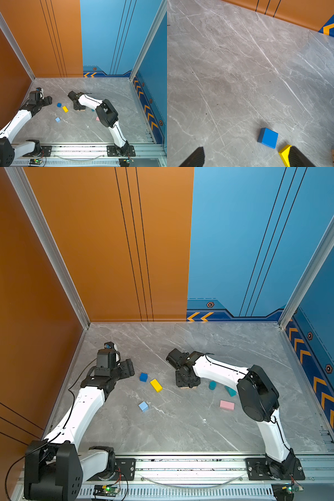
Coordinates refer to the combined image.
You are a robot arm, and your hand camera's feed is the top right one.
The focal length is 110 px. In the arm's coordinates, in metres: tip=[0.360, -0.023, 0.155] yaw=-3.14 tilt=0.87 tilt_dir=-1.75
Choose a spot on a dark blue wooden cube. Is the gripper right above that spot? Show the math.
Dark blue wooden cube: pixel (268, 138)
Where the gripper would land: (231, 145)
Error right in the image ~ 0.070 m
Error up in the image ~ 0.013 m
Image right, in the arm's axes = (cos(yaw), sin(yaw)) = (cos(-3.14), sin(-3.14)) = (-1.000, -0.002)
Image up, in the arm's axes = (-sin(yaw), cos(yaw)) = (0.002, -1.000)
Move = error right * image right + error up * image up = 0.070 * (-1.000, -0.002) + 0.013 * (0.002, -1.000) = (-0.070, -0.013) m
Target = tip + move = (0.360, -0.023) + (-0.070, -0.013) = (0.290, -0.036) m
Length of the move = sqrt((-0.070)**2 + (-0.013)**2) = 0.071 m
Lined up (within 0.02 m)? 0.071 >= 0.02, so no
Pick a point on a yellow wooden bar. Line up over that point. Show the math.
Yellow wooden bar: pixel (285, 157)
Where the gripper would land: (231, 145)
Error right in the image ~ 0.111 m
Error up in the image ~ -0.022 m
Image right, in the arm's axes = (cos(yaw), sin(yaw)) = (cos(-3.14), sin(-3.14)) = (-1.000, -0.002)
Image up, in the arm's axes = (-sin(yaw), cos(yaw)) = (0.002, -1.000)
Move = error right * image right + error up * image up = 0.111 * (-1.000, -0.002) + (-0.022) * (0.002, -1.000) = (-0.111, 0.022) m
Target = tip + move = (0.360, -0.023) + (-0.111, 0.022) = (0.249, -0.001) m
Length of the move = sqrt((-0.111)**2 + 0.022**2) = 0.113 m
Already lined up (within 0.02 m)? 0.113 >= 0.02, so no
